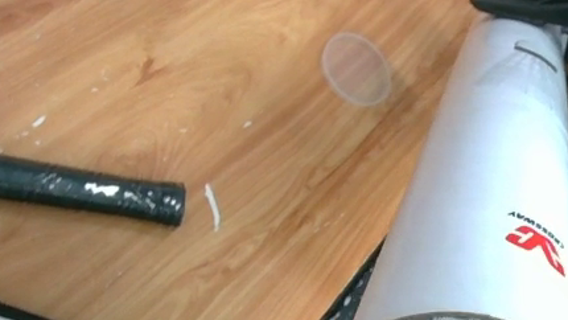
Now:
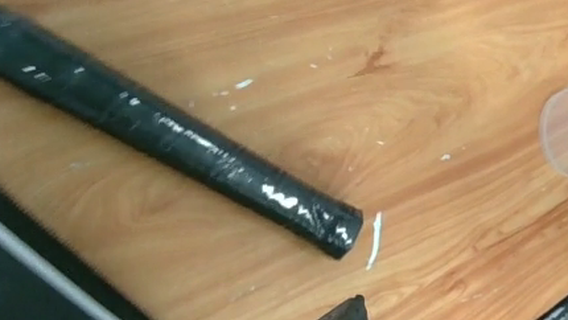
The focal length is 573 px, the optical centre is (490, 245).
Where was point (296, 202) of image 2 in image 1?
[118, 189]
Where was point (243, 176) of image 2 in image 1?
[63, 184]
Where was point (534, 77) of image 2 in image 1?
[302, 37]
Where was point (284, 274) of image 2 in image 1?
[143, 255]
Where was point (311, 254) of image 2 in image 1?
[159, 234]
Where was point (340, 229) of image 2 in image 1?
[167, 199]
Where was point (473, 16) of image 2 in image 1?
[222, 6]
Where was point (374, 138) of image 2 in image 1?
[175, 128]
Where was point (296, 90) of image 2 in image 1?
[88, 112]
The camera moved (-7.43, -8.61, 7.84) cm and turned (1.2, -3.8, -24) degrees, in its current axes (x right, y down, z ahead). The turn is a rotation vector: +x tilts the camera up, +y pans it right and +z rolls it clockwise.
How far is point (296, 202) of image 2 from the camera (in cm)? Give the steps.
Match in image 1: (118, 189)
Lens distortion: small
Corrected for the turn = (118, 189) rotated by (-1.2, 3.8, 24) degrees = (220, 70)
Shift in y = 70 - 202 = -132 px
Pixels from centre = 70 - 245 = -175 px
Depth = (focal length * move down - pixels from centre * move ahead) / shift = (573 * (-8.61) - (-175) * 7.84) / (-132) = (-4933.53 - (-1372)) / (-132) = -3561.53 / (-132) = 27.0 cm
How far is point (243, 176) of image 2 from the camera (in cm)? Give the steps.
Match in image 1: (63, 184)
Lens distortion: too large to triangulate
Estimated depth: about 25.4 cm
